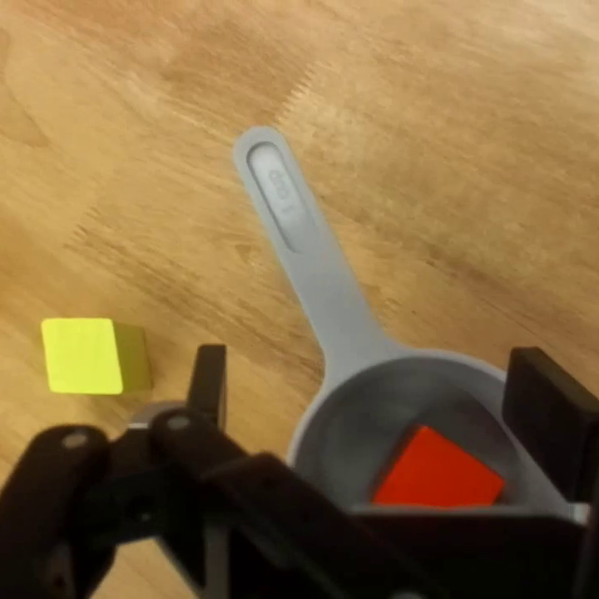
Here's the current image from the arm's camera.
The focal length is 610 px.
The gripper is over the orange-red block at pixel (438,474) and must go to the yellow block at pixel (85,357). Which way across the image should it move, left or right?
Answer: Left.
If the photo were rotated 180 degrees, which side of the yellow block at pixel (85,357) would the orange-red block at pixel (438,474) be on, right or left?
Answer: Left.
